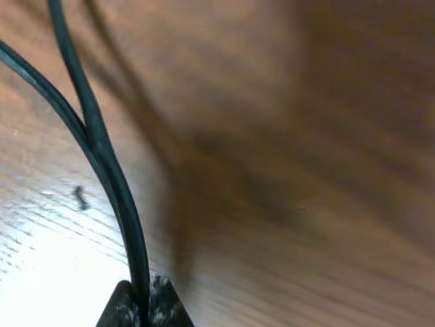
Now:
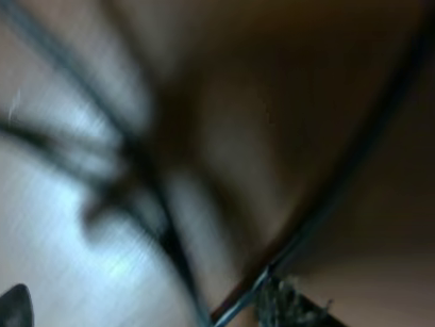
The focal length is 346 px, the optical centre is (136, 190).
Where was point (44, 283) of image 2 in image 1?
out of view
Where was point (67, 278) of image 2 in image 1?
out of view
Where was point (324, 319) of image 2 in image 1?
on the gripper
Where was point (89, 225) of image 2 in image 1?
out of view
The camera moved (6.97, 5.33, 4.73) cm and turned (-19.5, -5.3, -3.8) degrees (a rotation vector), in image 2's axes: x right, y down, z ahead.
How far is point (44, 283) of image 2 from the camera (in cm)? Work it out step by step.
In image 1: out of view, so can't triangulate
Depth by eye ≈ 12.4 cm
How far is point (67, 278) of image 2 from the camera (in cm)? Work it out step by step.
In image 1: out of view, so can't triangulate
Depth by eye ≈ 12.1 cm
